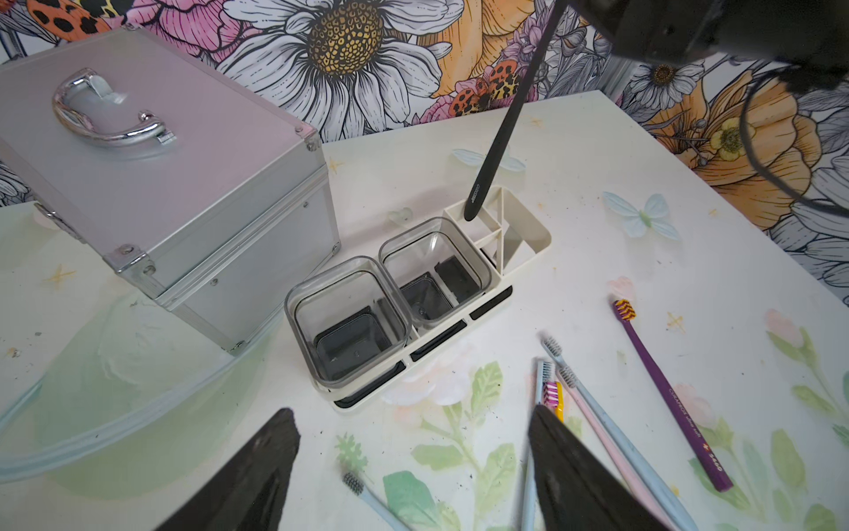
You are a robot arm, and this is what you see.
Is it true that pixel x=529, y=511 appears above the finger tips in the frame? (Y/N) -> N
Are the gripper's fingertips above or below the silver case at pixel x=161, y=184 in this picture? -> below
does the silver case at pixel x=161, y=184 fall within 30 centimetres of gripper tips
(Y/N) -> Y
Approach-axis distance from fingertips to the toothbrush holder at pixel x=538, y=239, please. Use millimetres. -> 188
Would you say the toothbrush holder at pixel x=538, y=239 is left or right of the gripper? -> right
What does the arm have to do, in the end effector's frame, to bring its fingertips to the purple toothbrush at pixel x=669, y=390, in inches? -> 10.5 right, 6.7 down and 6.2 forward
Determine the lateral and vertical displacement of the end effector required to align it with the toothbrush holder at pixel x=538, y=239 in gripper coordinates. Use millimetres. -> 113 right and 21 down
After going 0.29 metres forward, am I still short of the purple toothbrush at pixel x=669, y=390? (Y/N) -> N
